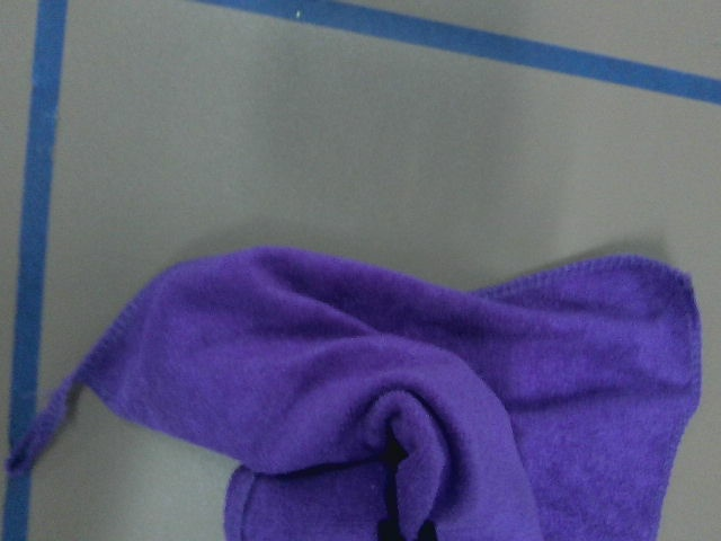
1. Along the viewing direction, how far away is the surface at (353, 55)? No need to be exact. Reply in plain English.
The surface at (353, 55) appears at a camera distance of 200 millimetres.
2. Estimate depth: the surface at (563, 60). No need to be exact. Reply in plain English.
Relative to the camera, the surface at (563, 60) sits at a depth of 210 millimetres.
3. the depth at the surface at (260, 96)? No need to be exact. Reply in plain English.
The depth at the surface at (260, 96) is 198 millimetres.
